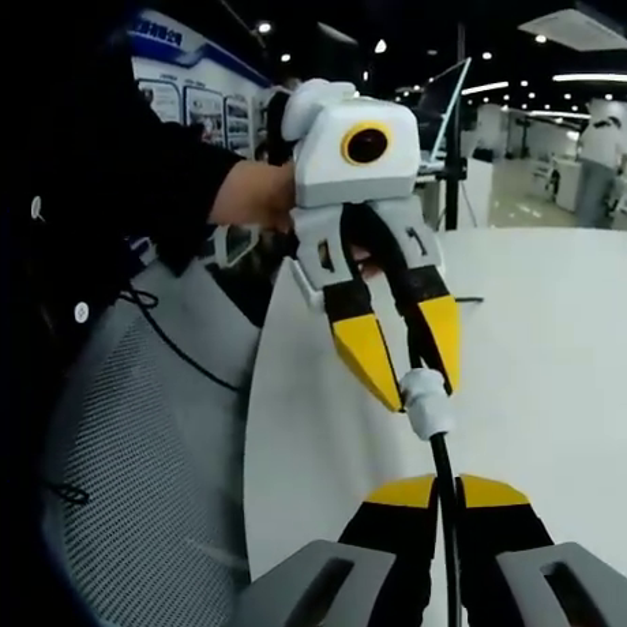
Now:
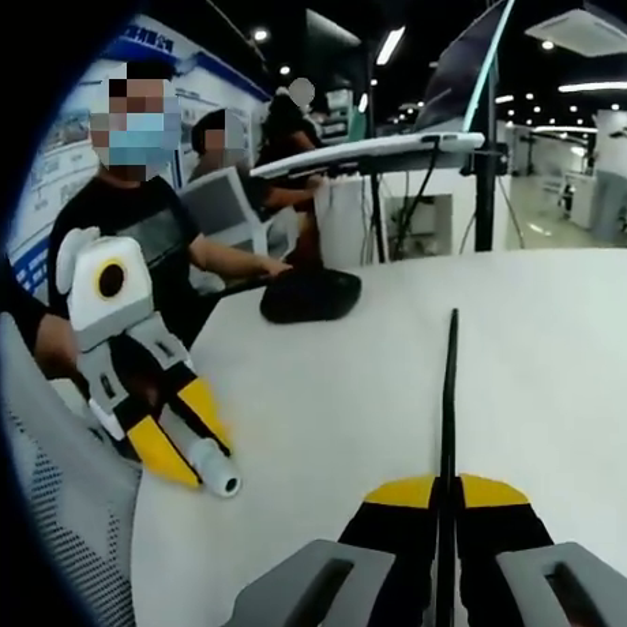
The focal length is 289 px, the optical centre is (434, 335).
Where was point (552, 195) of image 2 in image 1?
[540, 179]
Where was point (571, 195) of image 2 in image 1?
[558, 180]
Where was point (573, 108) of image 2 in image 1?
[567, 96]
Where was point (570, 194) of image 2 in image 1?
[557, 178]
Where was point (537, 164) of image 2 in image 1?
[531, 147]
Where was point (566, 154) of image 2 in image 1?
[561, 138]
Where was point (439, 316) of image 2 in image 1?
hidden
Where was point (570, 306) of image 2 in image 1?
[483, 258]
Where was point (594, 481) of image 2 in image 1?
[465, 315]
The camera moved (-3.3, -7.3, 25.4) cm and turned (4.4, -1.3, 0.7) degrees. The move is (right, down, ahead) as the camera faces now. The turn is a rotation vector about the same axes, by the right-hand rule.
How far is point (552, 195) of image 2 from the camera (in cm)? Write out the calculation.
Match in image 1: (540, 179)
Lens distortion: too large to triangulate
Depth ≈ 372.4 cm
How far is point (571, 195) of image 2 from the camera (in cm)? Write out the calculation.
Match in image 1: (558, 180)
Lens distortion: too large to triangulate
Depth ≈ 328.0 cm
